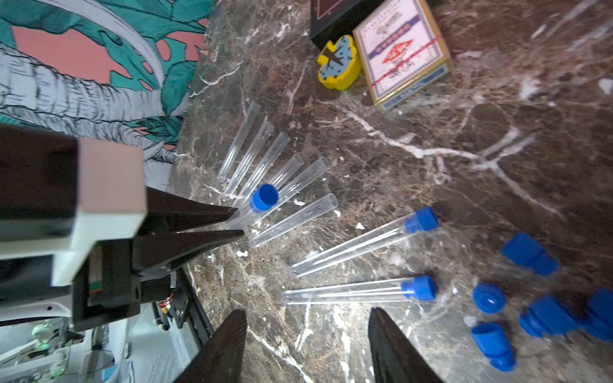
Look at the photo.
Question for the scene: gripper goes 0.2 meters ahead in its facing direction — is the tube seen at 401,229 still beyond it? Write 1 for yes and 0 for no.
0
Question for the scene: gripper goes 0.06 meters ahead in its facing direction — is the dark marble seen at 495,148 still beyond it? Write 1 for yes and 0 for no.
1
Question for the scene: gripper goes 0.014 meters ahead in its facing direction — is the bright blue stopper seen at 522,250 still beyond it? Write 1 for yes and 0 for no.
1
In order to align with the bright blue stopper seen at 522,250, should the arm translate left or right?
right
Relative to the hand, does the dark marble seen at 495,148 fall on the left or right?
right
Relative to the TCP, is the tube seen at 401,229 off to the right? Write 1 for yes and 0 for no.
1
